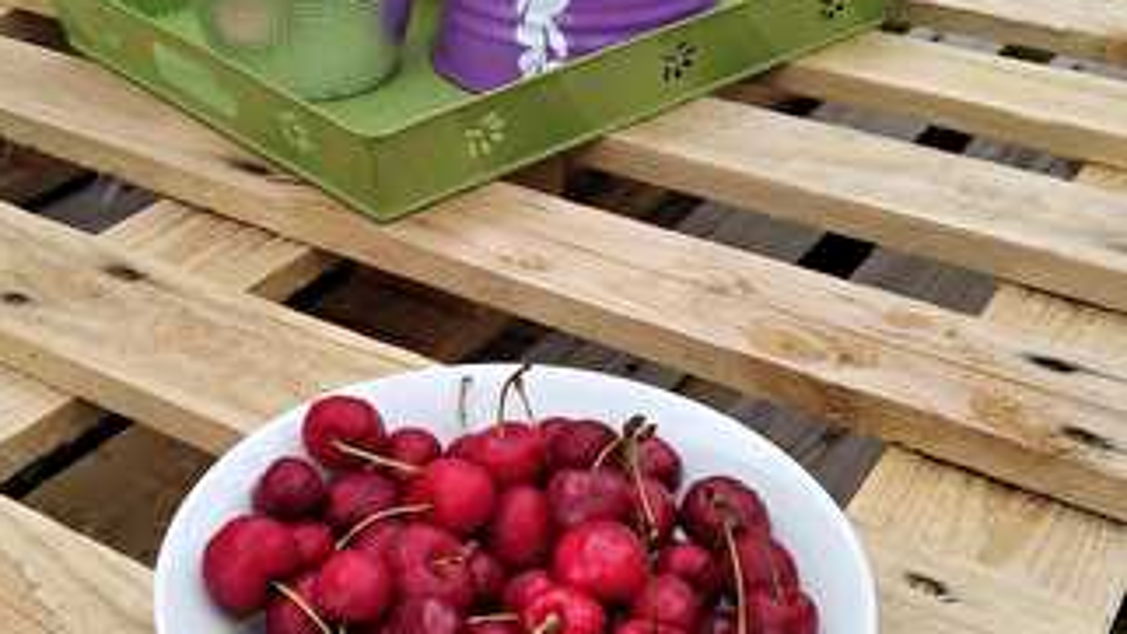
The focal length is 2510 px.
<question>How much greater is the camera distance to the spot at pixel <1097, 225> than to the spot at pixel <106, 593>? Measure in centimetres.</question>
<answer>17.6 cm.</answer>
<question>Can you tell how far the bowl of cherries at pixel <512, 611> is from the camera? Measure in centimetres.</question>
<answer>73.5 cm.</answer>
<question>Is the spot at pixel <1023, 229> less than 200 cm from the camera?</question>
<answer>Yes.</answer>
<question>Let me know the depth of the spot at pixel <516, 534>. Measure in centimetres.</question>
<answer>75.6 cm.</answer>
